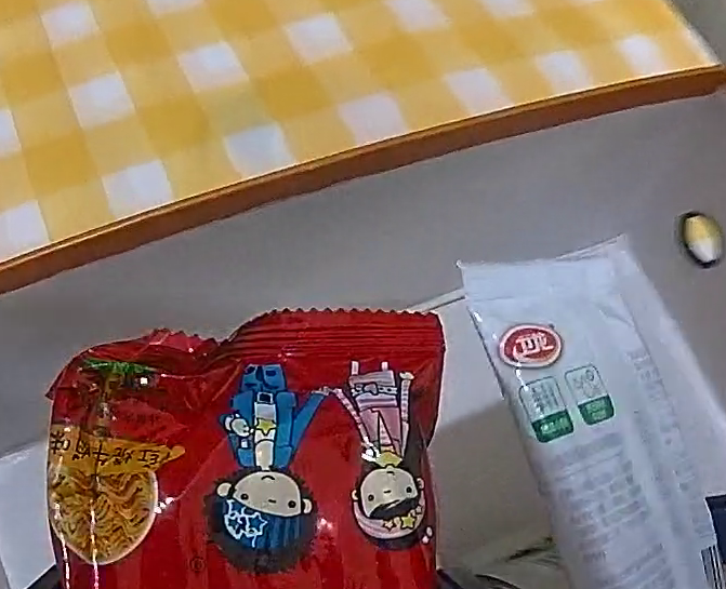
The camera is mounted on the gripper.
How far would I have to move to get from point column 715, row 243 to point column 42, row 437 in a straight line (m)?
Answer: Close to 0.267 m.
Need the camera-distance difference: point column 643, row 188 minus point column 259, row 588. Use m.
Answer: Roughly 0.189 m farther from the camera.
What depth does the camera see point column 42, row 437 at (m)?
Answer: Looks like 0.273 m.
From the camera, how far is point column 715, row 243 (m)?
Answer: 0.299 m from the camera.
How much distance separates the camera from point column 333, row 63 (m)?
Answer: The camera is 0.392 m from point column 333, row 63.
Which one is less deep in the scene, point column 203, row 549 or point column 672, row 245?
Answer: Point column 203, row 549 is closest.
